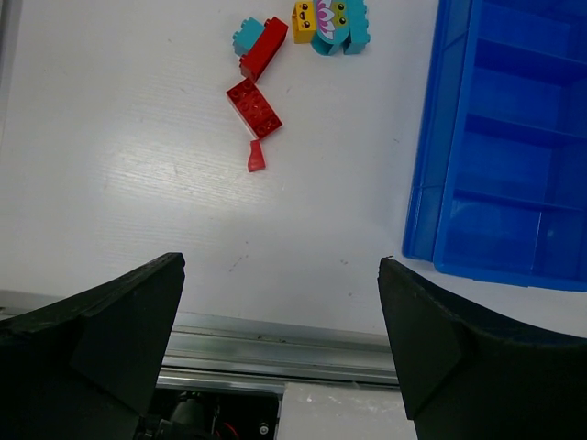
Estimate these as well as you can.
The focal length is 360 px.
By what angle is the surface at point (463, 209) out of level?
roughly 1 deg

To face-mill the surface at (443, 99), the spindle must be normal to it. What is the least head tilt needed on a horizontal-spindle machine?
roughly 6 deg

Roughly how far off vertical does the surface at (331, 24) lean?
roughly 89 deg

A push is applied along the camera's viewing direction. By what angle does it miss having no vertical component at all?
roughly 81 deg

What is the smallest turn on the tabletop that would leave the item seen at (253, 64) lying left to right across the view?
roughly 57 deg

